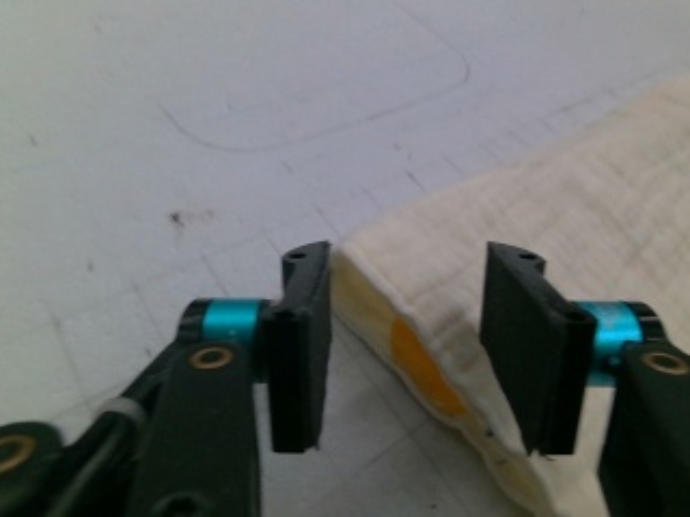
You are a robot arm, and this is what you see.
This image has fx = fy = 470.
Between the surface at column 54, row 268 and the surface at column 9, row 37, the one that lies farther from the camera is the surface at column 9, row 37.
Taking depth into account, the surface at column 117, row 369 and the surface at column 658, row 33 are 35.5 cm apart.
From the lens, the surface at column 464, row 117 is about 20.1 cm away.
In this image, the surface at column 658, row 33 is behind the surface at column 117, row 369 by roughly 17.5 cm.
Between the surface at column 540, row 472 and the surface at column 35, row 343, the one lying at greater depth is the surface at column 35, row 343.
